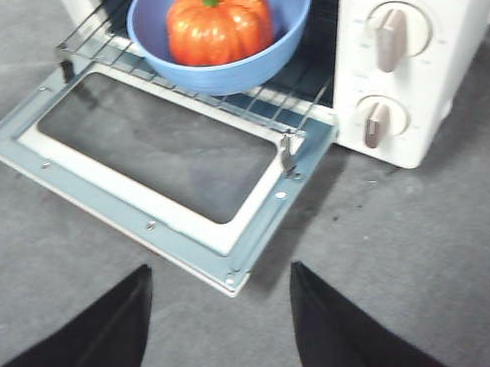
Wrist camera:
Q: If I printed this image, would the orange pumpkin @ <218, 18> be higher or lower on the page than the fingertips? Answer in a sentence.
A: The orange pumpkin @ <218, 18> is higher in the image.
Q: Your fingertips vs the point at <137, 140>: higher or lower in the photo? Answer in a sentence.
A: In the photo, the fingertips appear lower than the point at <137, 140>.
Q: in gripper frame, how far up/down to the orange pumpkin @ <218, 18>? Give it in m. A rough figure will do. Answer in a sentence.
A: The up/down offset of the orange pumpkin @ <218, 18> from the tool axis, in gripper coordinates, is 0.06 meters up.
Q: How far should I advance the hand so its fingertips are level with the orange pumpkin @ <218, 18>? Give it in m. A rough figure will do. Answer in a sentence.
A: The approach depth from the fingertips to the orange pumpkin @ <218, 18> is about 0.23 meters.
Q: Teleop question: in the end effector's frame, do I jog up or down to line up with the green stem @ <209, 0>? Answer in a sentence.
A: For pointing at the green stem @ <209, 0>, the required vertical shift in the tool frame is up.
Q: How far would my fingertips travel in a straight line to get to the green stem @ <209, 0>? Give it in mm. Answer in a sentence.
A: The gap between the jaw tips and the green stem @ <209, 0> is about 248 millimeters.
